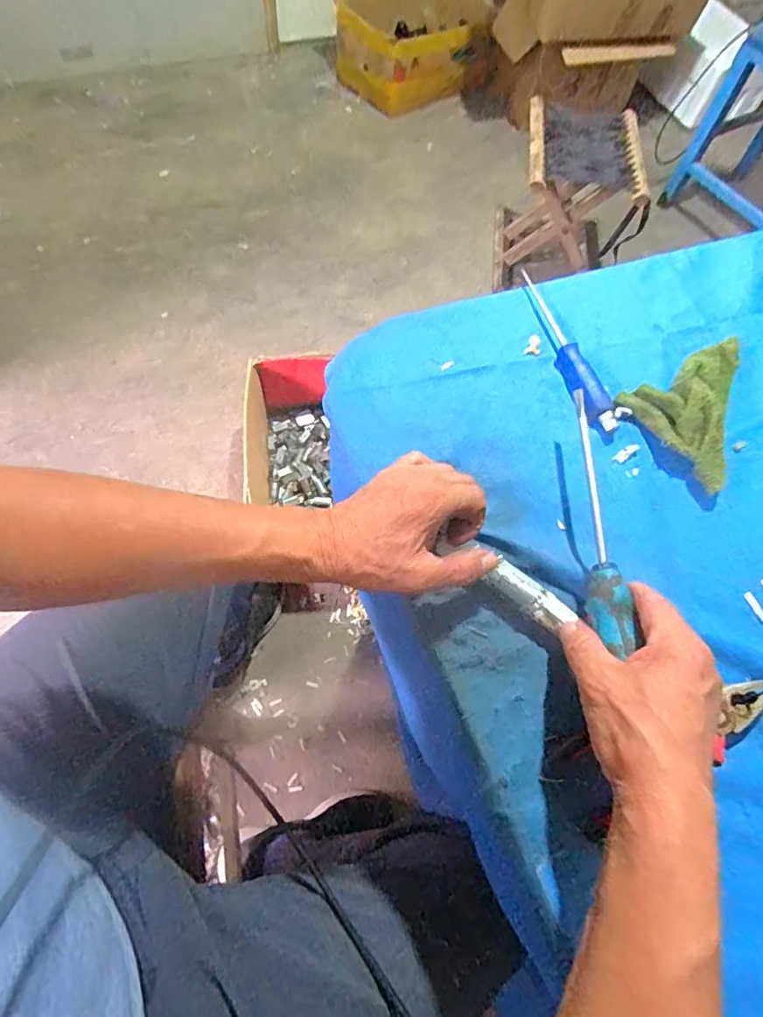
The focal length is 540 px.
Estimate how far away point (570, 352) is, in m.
0.47
